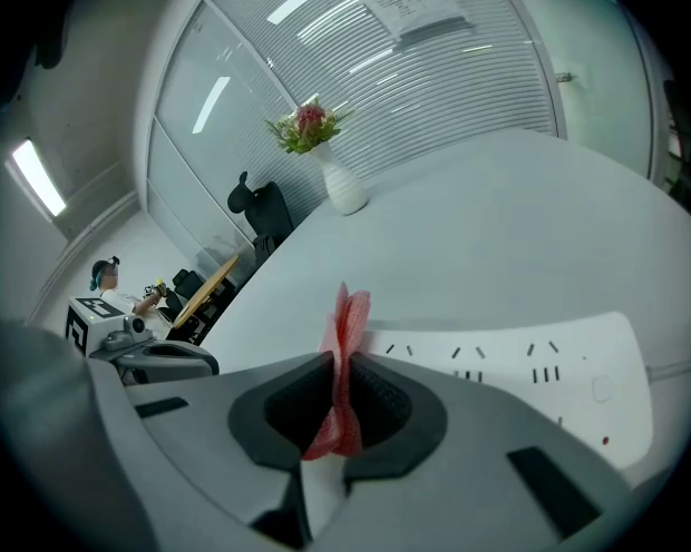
Depth estimate for the surface at 301,227, please. (in meters)
0.695 m

Which sits further from the lens, the surface at 263,370 or the surface at 198,313?
the surface at 198,313

From the camera, how far is the surface at 386,196 (meters)?
0.424 m

I want the one farther from the camera, the surface at 258,299 or the surface at 385,384.
the surface at 258,299

Let me know whether the surface at 450,257 is farther from the camera than 0.1 m. True or false?
true

